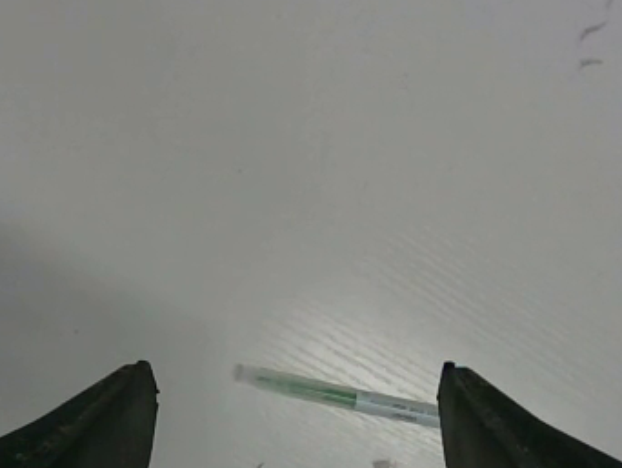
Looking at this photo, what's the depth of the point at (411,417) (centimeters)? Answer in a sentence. From the lens, the point at (411,417) is about 32.6 cm away.
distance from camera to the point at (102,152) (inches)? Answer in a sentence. The camera sees the point at (102,152) at a depth of 12.4 in.
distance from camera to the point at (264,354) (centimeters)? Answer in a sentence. Relative to the camera, the point at (264,354) sits at a depth of 31.7 cm.
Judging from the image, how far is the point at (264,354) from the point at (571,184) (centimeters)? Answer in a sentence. A straight line from the point at (264,354) to the point at (571,184) would be 17.6 cm long.
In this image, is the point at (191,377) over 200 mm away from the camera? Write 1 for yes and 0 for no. 1
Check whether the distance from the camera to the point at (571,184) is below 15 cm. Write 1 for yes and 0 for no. 0
